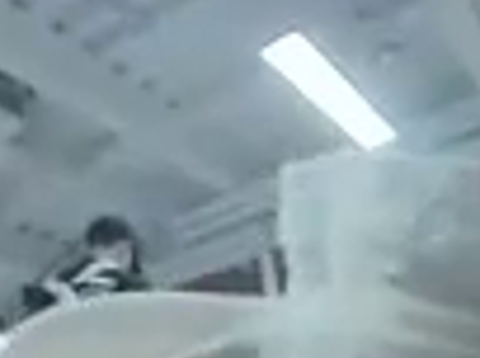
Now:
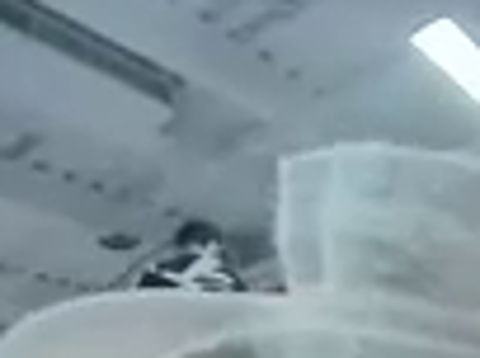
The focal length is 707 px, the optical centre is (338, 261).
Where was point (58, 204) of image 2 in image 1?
out of view
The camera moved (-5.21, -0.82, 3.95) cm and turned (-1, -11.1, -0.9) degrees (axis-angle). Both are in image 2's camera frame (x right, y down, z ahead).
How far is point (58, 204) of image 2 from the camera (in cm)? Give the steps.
Same point in image 1: out of view, so can't triangulate
Estimated depth ≈ 488.9 cm
